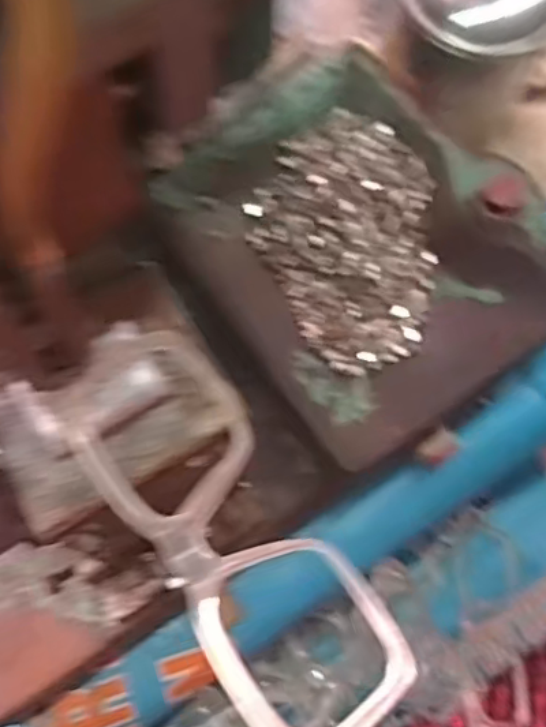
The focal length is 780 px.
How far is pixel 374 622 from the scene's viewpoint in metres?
0.210

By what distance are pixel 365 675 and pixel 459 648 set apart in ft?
0.204

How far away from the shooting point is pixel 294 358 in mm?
373

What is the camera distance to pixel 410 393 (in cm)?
37.8

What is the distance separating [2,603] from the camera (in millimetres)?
353

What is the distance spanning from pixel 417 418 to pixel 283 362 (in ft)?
0.222

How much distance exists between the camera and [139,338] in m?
0.243

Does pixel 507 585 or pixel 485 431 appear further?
pixel 507 585

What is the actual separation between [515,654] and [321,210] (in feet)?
1.007

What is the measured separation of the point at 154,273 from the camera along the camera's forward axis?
0.863 feet

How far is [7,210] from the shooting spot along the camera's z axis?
15.8cm

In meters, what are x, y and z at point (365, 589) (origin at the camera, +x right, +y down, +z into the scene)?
(0.025, 0.063, 0.215)

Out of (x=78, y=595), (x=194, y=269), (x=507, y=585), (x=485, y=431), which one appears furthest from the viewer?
(x=507, y=585)

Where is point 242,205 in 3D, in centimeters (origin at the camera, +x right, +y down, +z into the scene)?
(-1.7, -8.1, 41.3)

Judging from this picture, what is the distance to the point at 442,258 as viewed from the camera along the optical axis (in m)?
0.407

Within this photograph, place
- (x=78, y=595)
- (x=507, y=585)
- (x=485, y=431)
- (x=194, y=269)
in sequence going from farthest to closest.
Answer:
(x=507, y=585) > (x=485, y=431) > (x=194, y=269) > (x=78, y=595)

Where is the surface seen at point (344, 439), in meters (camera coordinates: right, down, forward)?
(0.032, 0.035, 0.355)

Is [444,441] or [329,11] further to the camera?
[329,11]

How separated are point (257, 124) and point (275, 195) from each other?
0.039 metres

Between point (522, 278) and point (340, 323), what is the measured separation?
0.090 m

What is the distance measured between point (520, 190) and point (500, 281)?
0.048 meters

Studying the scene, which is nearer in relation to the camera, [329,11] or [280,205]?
[280,205]

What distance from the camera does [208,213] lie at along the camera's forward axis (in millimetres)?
402
